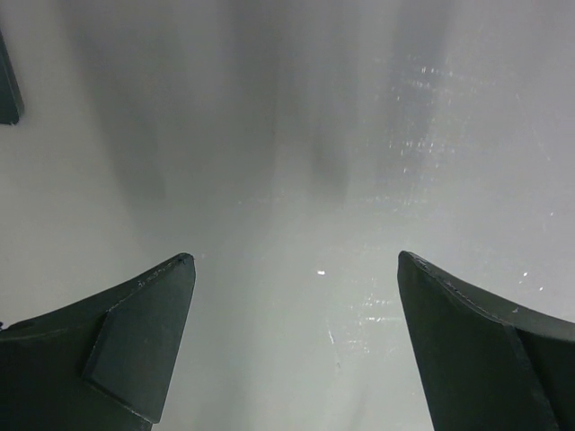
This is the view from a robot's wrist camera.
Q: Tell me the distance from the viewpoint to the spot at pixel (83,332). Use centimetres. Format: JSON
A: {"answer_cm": 7.3}
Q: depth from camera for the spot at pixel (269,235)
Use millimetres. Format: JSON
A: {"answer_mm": 189}
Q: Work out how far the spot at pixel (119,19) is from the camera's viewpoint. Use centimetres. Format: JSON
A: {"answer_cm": 12.9}
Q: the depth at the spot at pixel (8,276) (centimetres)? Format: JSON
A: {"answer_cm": 19.2}
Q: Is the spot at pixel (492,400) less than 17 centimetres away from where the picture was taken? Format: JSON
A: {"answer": true}
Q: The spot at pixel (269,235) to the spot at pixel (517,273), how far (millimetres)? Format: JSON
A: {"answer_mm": 157}
